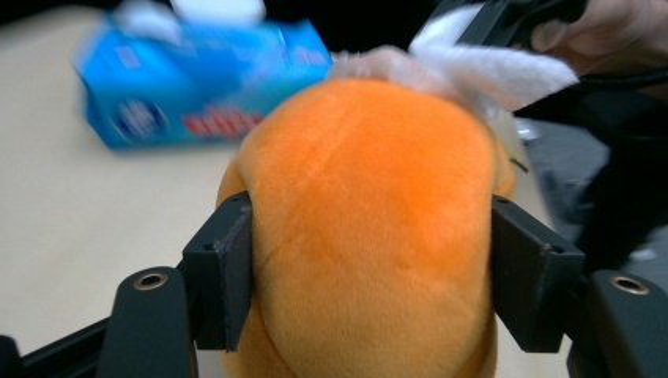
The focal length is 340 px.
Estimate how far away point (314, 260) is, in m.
0.075
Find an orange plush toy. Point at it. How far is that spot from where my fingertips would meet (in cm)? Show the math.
Where the fingertips would meet: at (363, 211), depth ≈ 11.4 cm
Orange plush toy: at (369, 169), depth ≈ 7.9 cm
Forward = object depth - fingertip depth = 7.9 - 11.4 = -3.5 cm
Right of the fingertips ≈ -0.1 cm
Down from the fingertips ≈ -1.2 cm
Total distance = √(forward² + right² + down²) = √((-3.5)² + (-0.1)² + (-1.2)²) = 3.7 cm
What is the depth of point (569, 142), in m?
1.564
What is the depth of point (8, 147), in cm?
27.0
